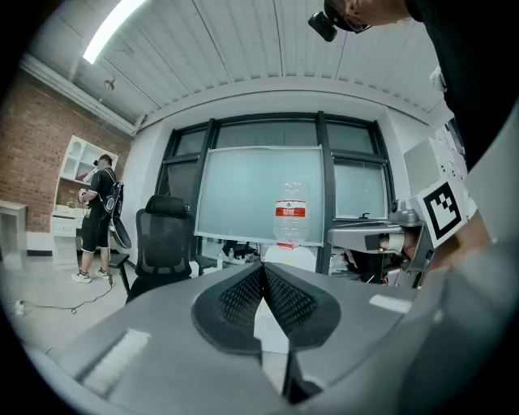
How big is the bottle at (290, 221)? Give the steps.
Physical size ≈ 39.7 cm
Edge pixels: (290, 246), (292, 182)
Size in the image = √((292 − 290)² + (246 − 182)²) = 64 px
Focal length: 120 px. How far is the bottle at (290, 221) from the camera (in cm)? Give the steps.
Depth = focal length × physical size / size in the image = 120 × 39.7 / 64 = 74.4 cm
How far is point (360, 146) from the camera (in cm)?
135.1
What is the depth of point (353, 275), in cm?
110.1
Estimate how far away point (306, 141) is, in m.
1.494
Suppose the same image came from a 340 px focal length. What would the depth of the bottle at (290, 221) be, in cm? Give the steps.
Depth = focal length × physical size / size in the image = 340 × 39.7 / 64 = 210.9 cm
